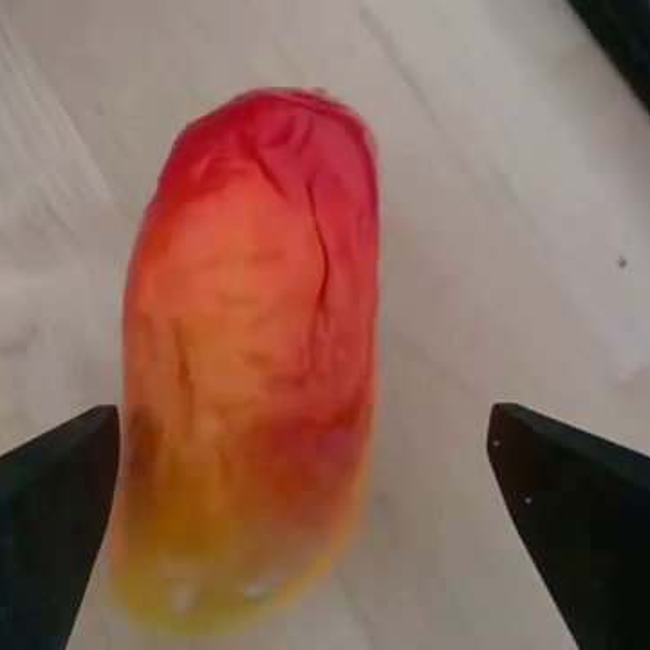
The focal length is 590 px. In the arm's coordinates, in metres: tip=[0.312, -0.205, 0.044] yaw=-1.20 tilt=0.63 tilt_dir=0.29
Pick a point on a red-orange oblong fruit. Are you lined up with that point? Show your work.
Red-orange oblong fruit: pixel (244, 343)
Where the gripper would land if it went straight down: (302, 426)
Error right in the image ≈ -0.012 m
Error up in the image ≈ 0.014 m
Image right, in the arm's axes = (cos(yaw), sin(yaw)) = (cos(-1.20), sin(-1.20)) = (0.362, -0.932)
Image up, in the arm's axes = (-sin(yaw), cos(yaw)) = (0.932, 0.362)
Move = error right × image right + error up × image up = -0.012 × (0.362, -0.932) + 0.014 × (0.932, 0.362) = (0.009, 0.016) m
New position = tip + move = (0.312, -0.205) + (0.009, 0.016) = (0.321, -0.189) m
Distance to move = √(0.009² + 0.016²) = 0.018 m
Lined up (within 0.02 m)? 0.018 < 0.02, so yes
